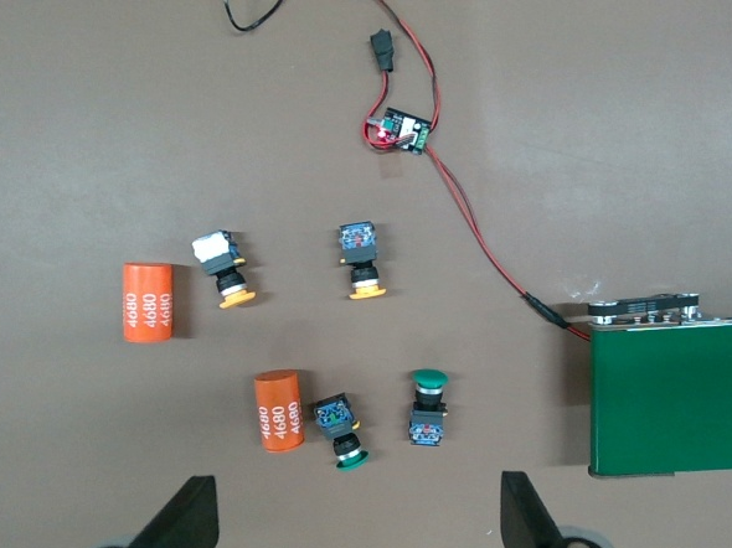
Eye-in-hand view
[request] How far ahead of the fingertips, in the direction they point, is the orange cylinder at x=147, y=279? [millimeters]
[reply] 332 millimeters.
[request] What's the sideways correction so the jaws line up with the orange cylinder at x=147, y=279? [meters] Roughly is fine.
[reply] 0.24 meters to the left.
